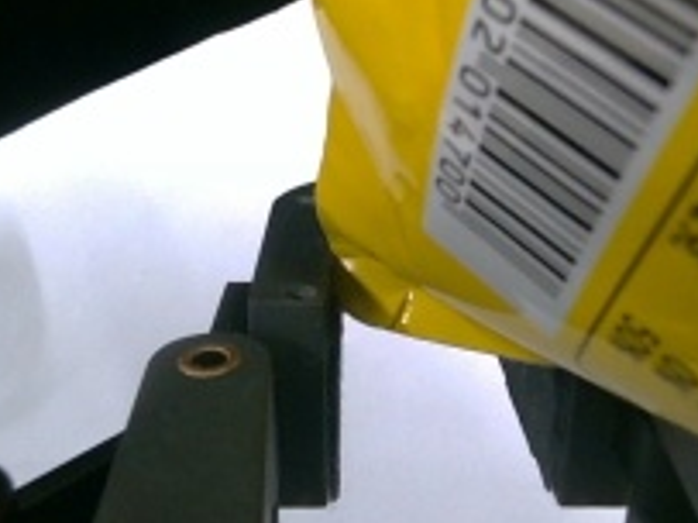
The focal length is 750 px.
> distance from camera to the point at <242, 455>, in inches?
2.5 in
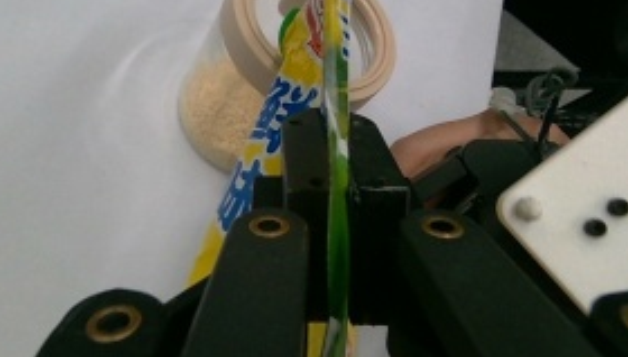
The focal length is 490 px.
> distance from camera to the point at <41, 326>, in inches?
7.8 in
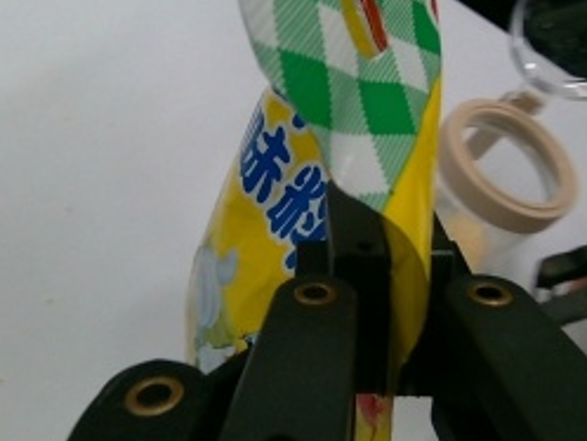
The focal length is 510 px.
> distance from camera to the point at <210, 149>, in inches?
12.7 in
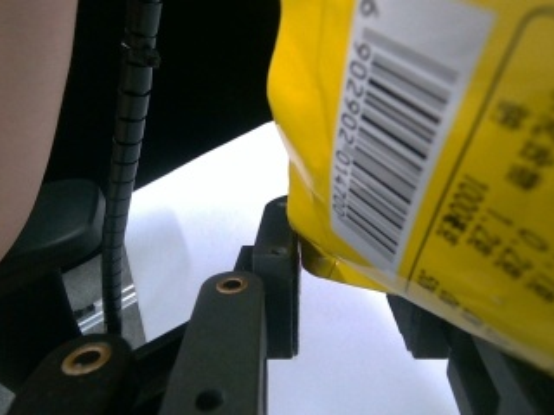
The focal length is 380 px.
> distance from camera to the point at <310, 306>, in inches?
9.7 in
